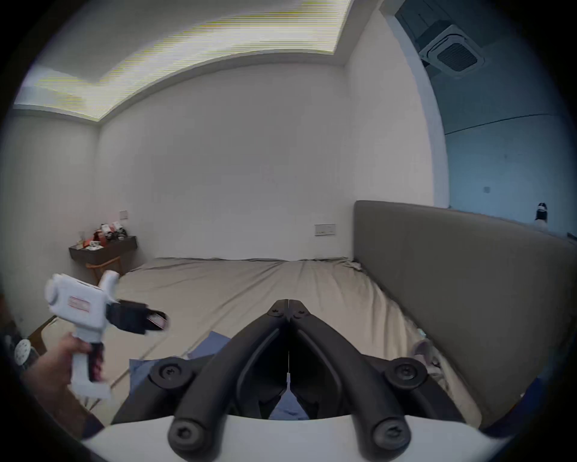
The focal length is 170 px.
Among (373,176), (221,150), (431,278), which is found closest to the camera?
(431,278)

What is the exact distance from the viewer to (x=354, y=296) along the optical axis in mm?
857

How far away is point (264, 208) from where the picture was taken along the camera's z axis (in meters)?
1.402

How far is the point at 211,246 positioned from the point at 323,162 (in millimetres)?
1228

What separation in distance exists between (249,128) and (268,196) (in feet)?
2.052

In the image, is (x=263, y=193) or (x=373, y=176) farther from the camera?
(x=263, y=193)

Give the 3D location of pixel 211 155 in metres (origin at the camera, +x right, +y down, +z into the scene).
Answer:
(-0.675, -0.661, 1.305)

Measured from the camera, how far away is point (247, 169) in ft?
4.388

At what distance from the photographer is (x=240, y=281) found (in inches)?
42.63

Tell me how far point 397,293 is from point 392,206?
45.0 centimetres

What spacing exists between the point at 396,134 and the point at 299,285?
1070mm

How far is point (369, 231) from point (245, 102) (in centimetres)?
148.2

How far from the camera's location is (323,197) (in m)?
1.384

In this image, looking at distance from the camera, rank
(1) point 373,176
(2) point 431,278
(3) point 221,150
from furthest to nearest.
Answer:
(3) point 221,150
(1) point 373,176
(2) point 431,278

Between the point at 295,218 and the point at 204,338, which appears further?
the point at 295,218

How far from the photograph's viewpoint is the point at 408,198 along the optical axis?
73.1 cm

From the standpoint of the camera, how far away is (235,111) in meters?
1.228

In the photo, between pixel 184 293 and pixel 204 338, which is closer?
pixel 204 338

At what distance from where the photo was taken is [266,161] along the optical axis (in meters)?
1.325

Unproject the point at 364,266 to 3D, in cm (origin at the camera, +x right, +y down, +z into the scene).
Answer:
(56.3, 25.6, 117.5)

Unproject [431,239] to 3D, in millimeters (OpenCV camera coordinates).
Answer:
(535, 31, 492)

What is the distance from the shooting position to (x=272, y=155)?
1.316 meters

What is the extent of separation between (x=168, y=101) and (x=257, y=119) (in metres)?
1.101
